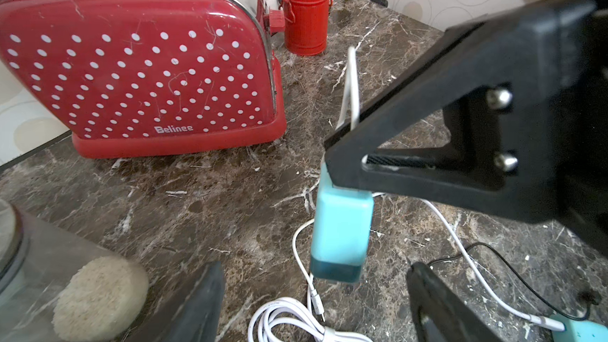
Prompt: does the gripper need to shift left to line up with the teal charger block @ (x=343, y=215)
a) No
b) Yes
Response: a)

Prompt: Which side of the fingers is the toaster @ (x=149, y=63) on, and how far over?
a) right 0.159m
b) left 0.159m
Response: b)

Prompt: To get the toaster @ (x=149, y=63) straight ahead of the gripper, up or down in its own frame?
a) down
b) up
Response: b)

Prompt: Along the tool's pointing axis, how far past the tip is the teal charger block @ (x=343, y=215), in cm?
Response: 1.8cm.

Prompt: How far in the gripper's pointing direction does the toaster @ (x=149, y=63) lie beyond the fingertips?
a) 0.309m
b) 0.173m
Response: b)

